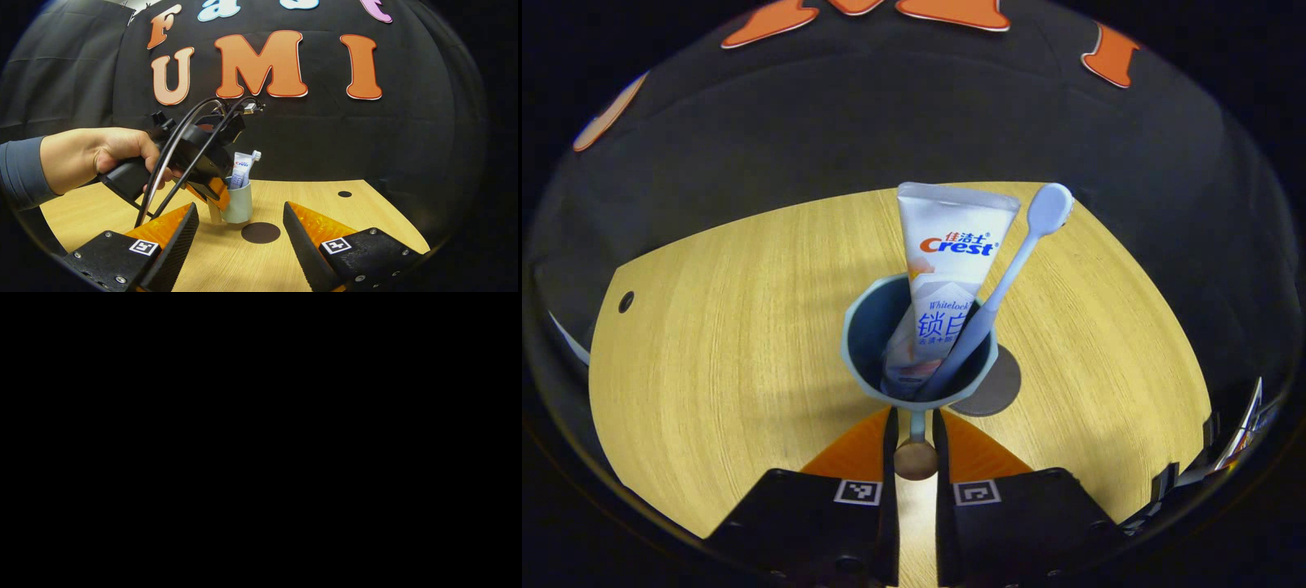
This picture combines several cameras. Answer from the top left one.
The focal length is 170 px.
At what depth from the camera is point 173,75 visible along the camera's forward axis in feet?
2.124

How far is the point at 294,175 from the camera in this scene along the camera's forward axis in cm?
67.6

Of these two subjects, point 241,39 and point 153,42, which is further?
point 153,42

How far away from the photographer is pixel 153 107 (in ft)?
2.398

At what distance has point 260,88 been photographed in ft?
1.900

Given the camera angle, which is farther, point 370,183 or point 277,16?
point 370,183

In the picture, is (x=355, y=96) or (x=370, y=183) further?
(x=370, y=183)

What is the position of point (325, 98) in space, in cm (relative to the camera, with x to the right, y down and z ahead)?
(24.1, -18.4, 53.7)

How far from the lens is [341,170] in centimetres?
62.1

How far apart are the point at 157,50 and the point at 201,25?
298 mm

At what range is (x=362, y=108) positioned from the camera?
51.2 centimetres

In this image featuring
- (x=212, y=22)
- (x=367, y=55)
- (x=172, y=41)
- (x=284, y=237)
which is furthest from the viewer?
(x=172, y=41)

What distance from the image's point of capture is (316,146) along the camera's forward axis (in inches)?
24.02

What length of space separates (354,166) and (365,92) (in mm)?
327

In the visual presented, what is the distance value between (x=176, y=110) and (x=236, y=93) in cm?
31.8

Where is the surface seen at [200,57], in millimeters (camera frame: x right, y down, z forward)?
(-241, -427, 588)

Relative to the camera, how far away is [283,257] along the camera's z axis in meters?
0.281

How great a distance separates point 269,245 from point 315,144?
42.9cm

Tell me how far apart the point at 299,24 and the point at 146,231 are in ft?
2.407

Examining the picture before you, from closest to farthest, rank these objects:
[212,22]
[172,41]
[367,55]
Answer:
[367,55], [212,22], [172,41]

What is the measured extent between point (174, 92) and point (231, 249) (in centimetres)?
74.1

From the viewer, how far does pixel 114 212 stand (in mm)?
352

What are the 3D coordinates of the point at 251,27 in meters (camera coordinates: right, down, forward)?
(-0.010, -0.529, 0.503)
